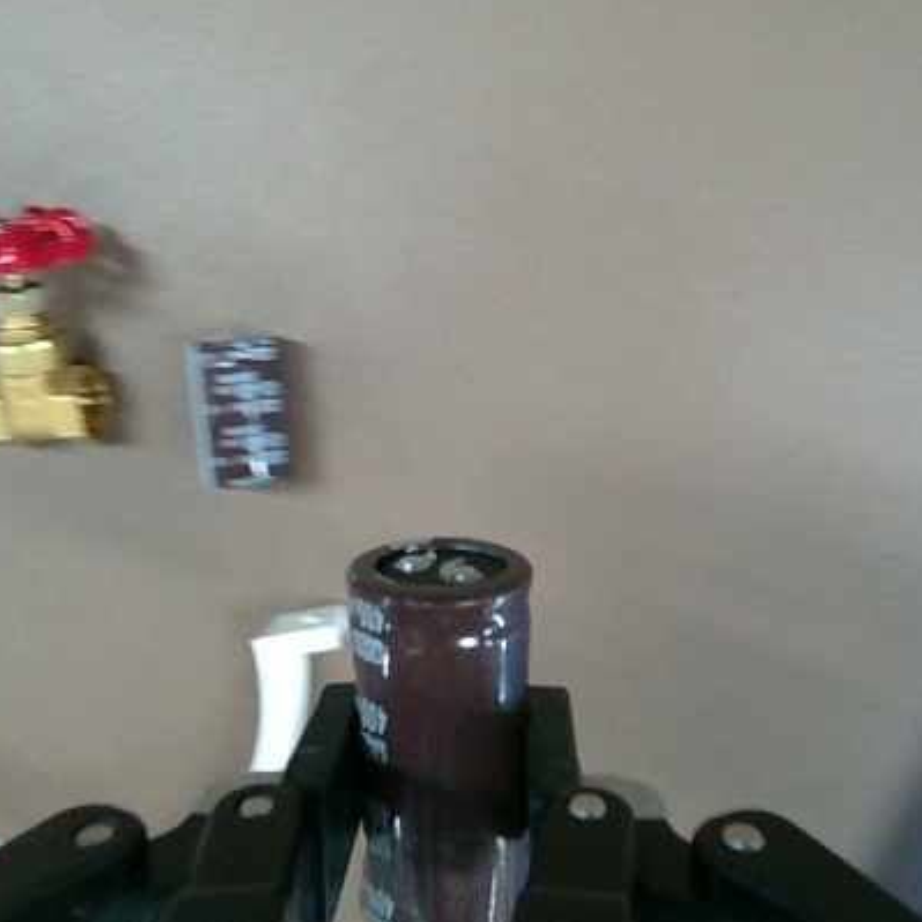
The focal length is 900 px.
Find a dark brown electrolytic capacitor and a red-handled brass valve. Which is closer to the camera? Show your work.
Dark brown electrolytic capacitor: pixel (437, 699), depth ≈ 13.6 cm
Red-handled brass valve: pixel (19, 329), depth ≈ 27.3 cm
Compare the depths: 13.6 < 27.3
Answer: dark brown electrolytic capacitor
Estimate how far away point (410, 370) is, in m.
0.302
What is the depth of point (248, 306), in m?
0.299
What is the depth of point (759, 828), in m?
0.109
